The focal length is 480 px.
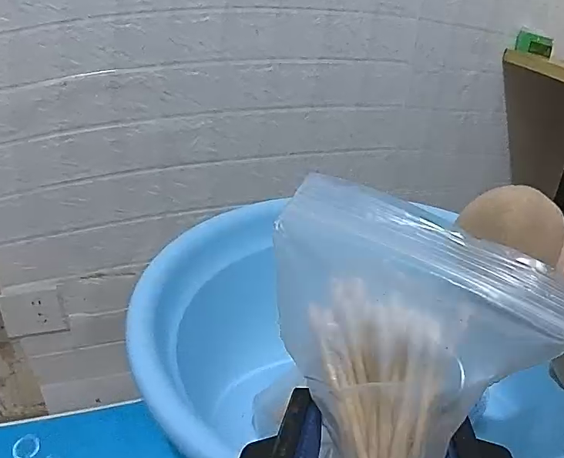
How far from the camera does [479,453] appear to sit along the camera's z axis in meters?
0.081

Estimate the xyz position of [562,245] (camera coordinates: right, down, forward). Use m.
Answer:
(0.091, 0.004, 0.134)

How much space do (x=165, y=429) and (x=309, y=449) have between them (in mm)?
83

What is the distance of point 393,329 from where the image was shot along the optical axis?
0.339ft

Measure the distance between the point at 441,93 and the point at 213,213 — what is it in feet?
1.420

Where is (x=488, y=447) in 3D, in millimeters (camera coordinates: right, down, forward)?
(41, 45, 83)

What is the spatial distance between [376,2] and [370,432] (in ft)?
2.276

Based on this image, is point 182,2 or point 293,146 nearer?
point 182,2

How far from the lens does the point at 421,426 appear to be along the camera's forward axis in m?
0.094

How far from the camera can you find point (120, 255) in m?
0.727

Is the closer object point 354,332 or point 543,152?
point 354,332

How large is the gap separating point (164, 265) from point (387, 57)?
583mm

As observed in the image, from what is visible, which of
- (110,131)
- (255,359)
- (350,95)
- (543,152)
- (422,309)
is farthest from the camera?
(543,152)

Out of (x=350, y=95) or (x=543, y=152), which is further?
(x=543, y=152)

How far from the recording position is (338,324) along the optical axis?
4.19 inches

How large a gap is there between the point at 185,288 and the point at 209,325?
2.9 centimetres

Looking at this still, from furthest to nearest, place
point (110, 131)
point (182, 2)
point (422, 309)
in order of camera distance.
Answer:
point (110, 131) > point (182, 2) > point (422, 309)

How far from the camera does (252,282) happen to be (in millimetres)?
310

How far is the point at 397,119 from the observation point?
2.511 ft

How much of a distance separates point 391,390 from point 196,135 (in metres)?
0.626

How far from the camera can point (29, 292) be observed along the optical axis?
2.283 feet

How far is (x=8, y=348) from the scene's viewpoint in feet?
2.380

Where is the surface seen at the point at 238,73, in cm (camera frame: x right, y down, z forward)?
(-6.8, -22.3, 65.5)
